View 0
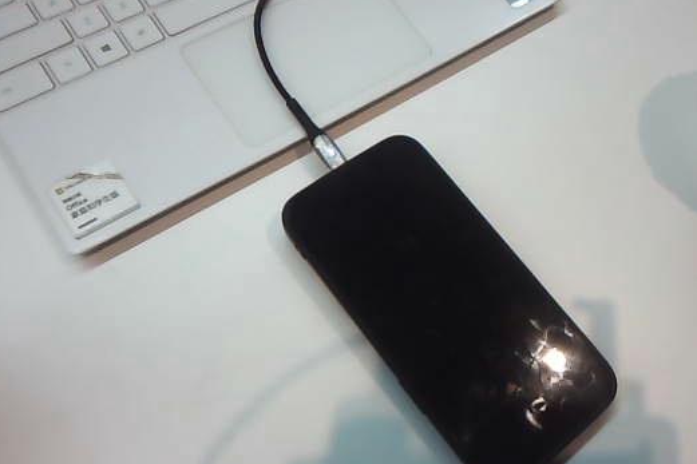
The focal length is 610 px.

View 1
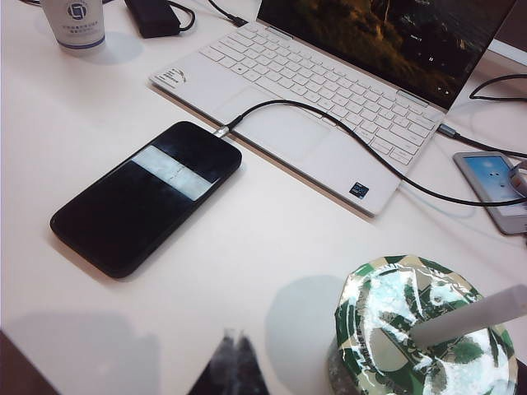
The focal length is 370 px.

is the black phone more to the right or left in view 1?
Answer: left
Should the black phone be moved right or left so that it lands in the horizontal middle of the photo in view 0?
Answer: left
